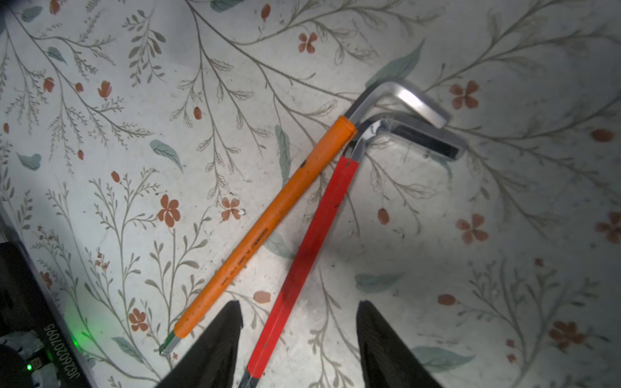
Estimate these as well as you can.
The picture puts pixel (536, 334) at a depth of ten centimetres.
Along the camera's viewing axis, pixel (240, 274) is fourteen centimetres out.
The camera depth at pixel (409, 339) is eleven centimetres.
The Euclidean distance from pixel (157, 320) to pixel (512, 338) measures twenty-one centimetres.
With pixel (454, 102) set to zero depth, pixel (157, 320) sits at four centimetres.
